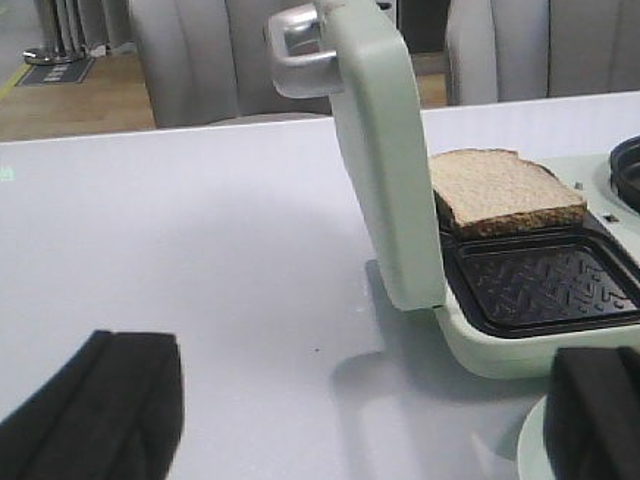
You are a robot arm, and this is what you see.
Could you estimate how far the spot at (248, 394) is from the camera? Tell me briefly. From the lens, the spot at (248, 394) is about 0.493 m away.
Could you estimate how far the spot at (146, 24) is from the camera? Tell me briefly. From the lens, the spot at (146, 24) is about 1.547 m away.
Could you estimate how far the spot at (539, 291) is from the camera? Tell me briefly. From the lens, the spot at (539, 291) is about 0.479 m away.
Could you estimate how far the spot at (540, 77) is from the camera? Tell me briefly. From the lens, the spot at (540, 77) is about 1.424 m away.
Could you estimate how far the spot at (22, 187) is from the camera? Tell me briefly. From the lens, the spot at (22, 187) is about 0.793 m away.
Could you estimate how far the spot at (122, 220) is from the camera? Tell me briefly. From the lens, the spot at (122, 220) is about 0.718 m away.
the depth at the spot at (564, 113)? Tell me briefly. Seen from the camera, the spot at (564, 113) lies at a depth of 0.917 m.
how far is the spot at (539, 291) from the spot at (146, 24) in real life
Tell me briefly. Taking depth into account, the spot at (146, 24) and the spot at (539, 291) are 1.283 m apart.
